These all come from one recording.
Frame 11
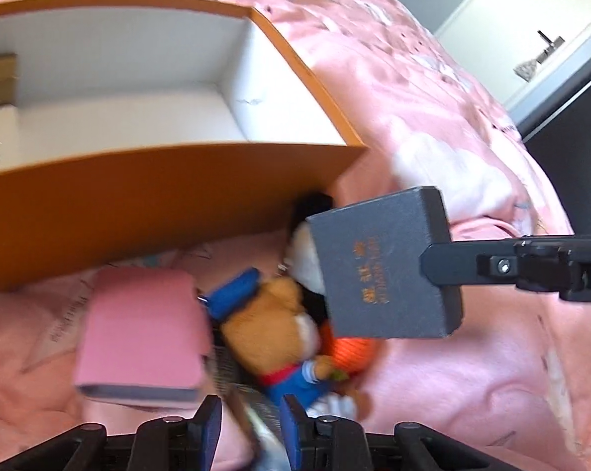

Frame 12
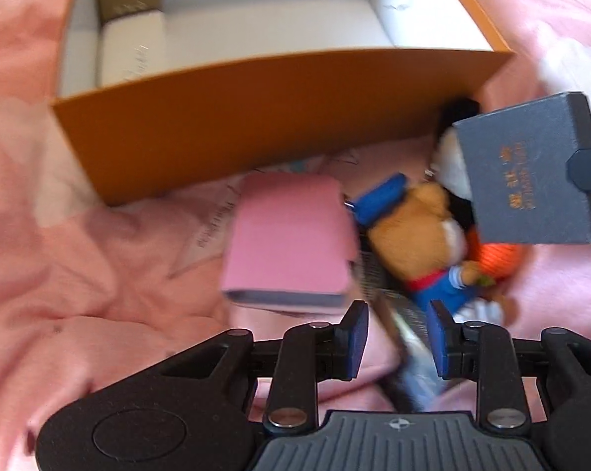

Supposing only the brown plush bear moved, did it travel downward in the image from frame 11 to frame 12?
no
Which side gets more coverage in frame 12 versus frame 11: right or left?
left
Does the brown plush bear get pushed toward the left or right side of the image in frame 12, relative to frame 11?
right
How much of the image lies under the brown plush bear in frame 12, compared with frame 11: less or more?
more
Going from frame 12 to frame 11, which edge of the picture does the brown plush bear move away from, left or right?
right
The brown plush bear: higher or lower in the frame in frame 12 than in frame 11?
higher
